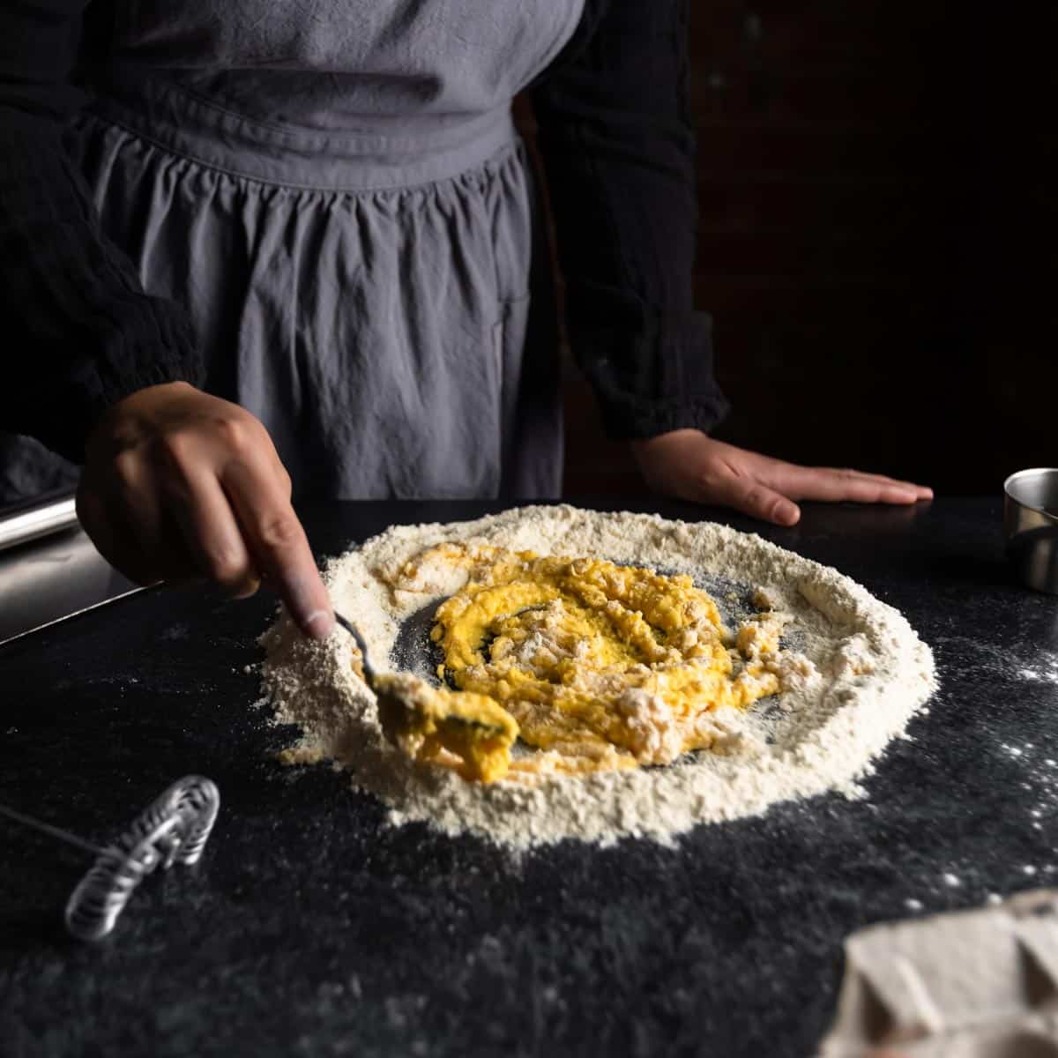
Question: When you look at this picture and think about how far things are from the camera, which would you say is nearer, the apron waistband or the sticky dough clump? Format: JSON
Answer: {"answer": "sticky dough clump"}

Question: Not the pixel distance, the real one: how far is the apron waistband near (305, 145) from the sticky dough clump near (577, 663) (inches)? Roughly is fine. Format: JSON
Answer: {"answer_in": 17}

Question: Can u tell how long the sticky dough clump is
(Unit: inches) Roughly is fine. Format: JSON
Answer: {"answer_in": 8}

